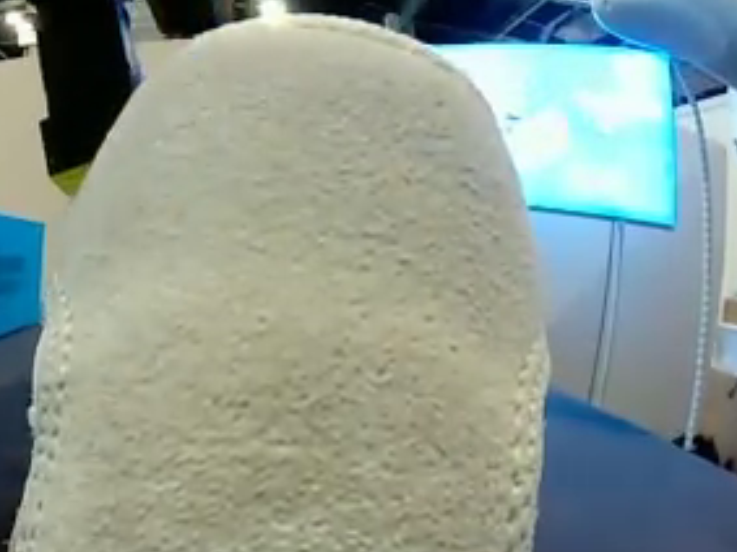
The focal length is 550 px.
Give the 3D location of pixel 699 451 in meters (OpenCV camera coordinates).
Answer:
(1.563, 0.692, 2.114)

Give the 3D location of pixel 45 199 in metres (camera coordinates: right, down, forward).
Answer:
(-1.465, -0.416, 2.239)

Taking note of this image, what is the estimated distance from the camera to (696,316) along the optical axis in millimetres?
2530

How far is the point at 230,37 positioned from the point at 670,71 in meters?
2.13

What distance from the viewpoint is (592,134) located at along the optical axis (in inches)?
72.25

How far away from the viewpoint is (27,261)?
0.58 m

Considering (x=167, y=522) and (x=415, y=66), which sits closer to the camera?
(x=167, y=522)

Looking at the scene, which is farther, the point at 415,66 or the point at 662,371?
the point at 662,371

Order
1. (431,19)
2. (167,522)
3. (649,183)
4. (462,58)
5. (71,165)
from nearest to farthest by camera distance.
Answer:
(167,522)
(71,165)
(649,183)
(462,58)
(431,19)

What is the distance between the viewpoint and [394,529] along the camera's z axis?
4.8cm

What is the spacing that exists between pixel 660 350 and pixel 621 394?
0.32 meters

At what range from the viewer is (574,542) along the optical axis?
213 millimetres

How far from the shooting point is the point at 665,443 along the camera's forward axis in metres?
0.42

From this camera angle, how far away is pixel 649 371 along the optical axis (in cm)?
248.1

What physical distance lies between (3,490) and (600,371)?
2.57 metres

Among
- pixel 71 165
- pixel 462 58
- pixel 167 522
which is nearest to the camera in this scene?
pixel 167 522

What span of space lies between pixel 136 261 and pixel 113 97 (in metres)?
0.07

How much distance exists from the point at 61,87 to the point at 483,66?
2125 millimetres

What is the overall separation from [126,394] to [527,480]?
4.4 cm

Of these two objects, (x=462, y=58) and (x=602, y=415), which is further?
(x=462, y=58)

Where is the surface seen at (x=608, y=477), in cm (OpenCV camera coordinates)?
(15.7, 11.7, 31.0)

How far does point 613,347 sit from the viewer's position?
2.45 m

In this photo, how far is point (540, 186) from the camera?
6.250ft
